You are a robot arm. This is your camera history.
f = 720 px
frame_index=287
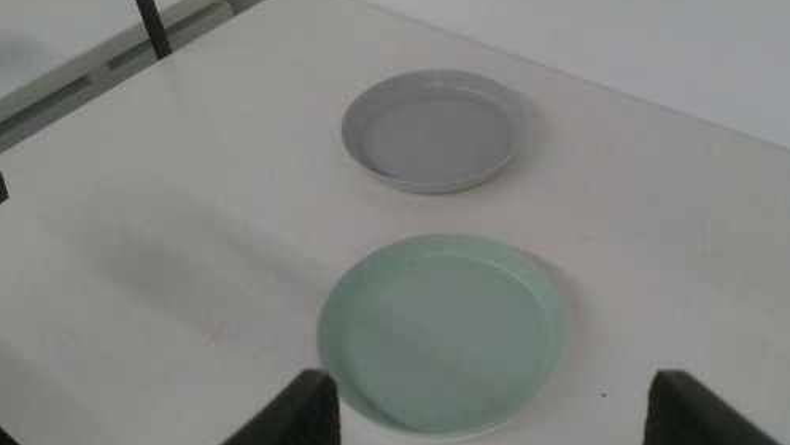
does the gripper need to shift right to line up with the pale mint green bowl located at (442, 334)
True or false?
false
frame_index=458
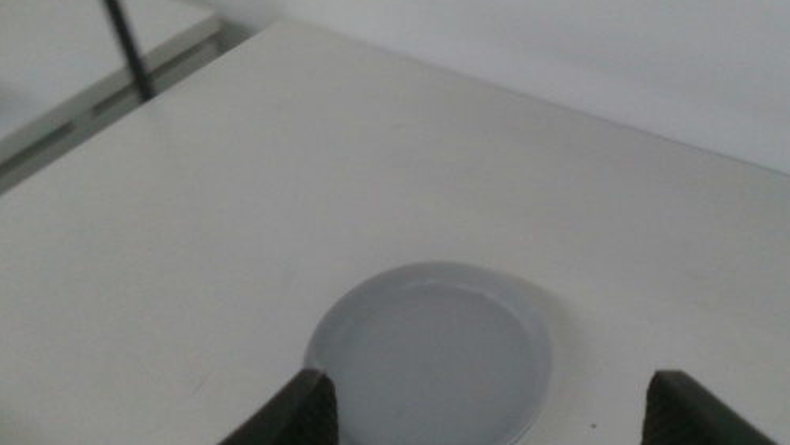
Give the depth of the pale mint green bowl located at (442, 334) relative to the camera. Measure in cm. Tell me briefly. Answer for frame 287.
54.2 centimetres, roughly.
